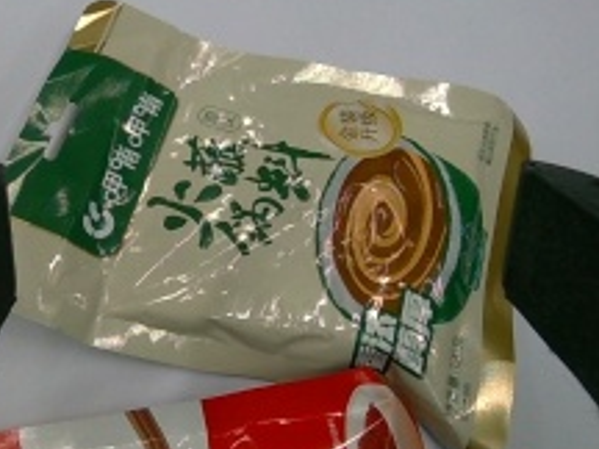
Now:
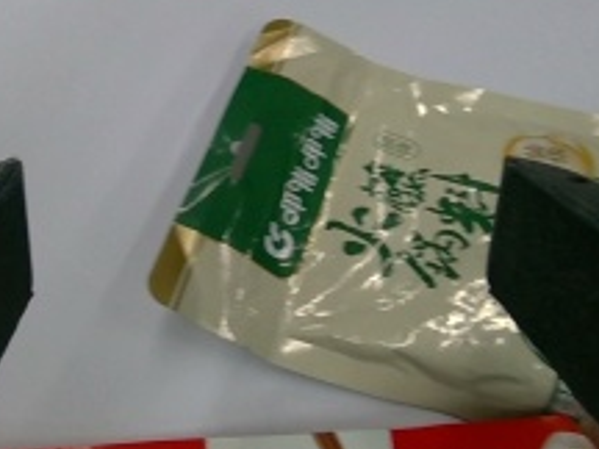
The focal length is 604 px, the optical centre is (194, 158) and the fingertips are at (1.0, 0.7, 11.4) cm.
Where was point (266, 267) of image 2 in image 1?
[85, 248]
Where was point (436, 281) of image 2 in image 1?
[251, 248]
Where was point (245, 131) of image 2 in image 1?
[63, 112]
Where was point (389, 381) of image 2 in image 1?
[207, 352]
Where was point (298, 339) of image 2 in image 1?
[116, 318]
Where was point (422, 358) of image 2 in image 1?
[235, 326]
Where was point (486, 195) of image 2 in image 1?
[304, 161]
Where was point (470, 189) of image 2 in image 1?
[286, 157]
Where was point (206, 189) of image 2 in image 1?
[23, 171]
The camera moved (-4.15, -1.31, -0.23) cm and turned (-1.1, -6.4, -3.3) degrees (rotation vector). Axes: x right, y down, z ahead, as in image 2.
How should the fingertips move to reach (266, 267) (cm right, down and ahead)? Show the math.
In image 1: (85, 248)
Lens distortion: small
With the camera's turn undone = (85, 248) rotated by (1.1, 6.4, 3.3) degrees = (149, 231)
Disparity in x = 149 − 266 = -117 px
Pixels from centre = 149 − 194 = -45 px
Depth = (focal length × move right − pixels from centre × move ahead) / disparity = (604 × (-4.15) − (-45) × (-0.23)) / (-117) = (-2506.6 − 10.35) / (-117) = -2516.95 / (-117) = 21.5 cm
Right of the camera = (x − centre x) × depth / focal length = (266 − 194) × 21.5 / 604 = 2.6 cm
Down from the camera = (y − centre y) × depth / focal length = (267 − 158) × 21.5 / 604 = 3.9 cm
Offset = (right, down, depth) − fingertips = (2.6, 3.9, 21.5) − (1.0, 0.7, 11.4) = (1.6, 3.2, 10.1) cm
Between the fingers? no
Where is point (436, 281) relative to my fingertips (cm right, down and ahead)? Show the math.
In image 1: (251, 248)
Lens distortion: small
With the camera's turn undone = (251, 248) rotated by (1.1, 6.4, 3.3) degrees = (315, 243)
Disparity in x = 315 − 436 = -121 px
Pixels from centre = 315 − 194 = 121 px
Depth = (focal length × move right − pixels from centre × move ahead) / disparity = (604 × (-4.15) − 121 × (-0.23)) / (-121) = (-2506.6 − (-27.83)) / (-121) = -2478.77 / (-121) = 20.5 cm
Right of the camera = (x − centre x) × depth / focal length = (436 − 194) × 20.5 / 604 = 8.2 cm
Down from the camera = (y − centre y) × depth / focal length = (281 − 158) × 20.5 / 604 = 4.2 cm
Offset = (right, down, depth) − fingertips = (8.2, 4.2, 20.5) − (1.0, 0.7, 11.4) = (7.2, 3.5, 9.1) cm
Between the fingers? no
